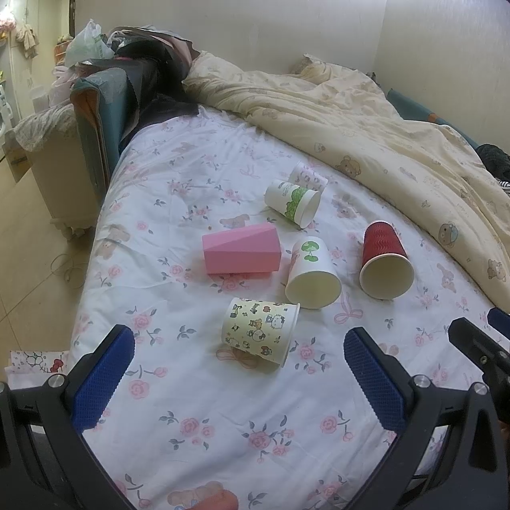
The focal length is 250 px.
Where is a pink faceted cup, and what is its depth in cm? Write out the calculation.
Position in the image: (241, 249)
Opposite edges: (204, 260), (280, 245)
Apparent span = √((280 - 204)² + (260 - 245)²) = 77 px
Physical span ≈ 9.6 cm
Depth = focal length × physical span / apparent span = 250 × 9.6 / 77 = 31.2 cm
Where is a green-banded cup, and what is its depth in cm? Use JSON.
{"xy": [290, 200], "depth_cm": 38.9}
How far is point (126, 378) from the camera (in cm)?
21.0
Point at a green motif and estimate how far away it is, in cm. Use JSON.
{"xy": [310, 246], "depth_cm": 31.5}
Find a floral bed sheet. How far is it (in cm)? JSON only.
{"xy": [197, 400], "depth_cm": 21.5}
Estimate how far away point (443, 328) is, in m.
0.292
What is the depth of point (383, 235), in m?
0.342
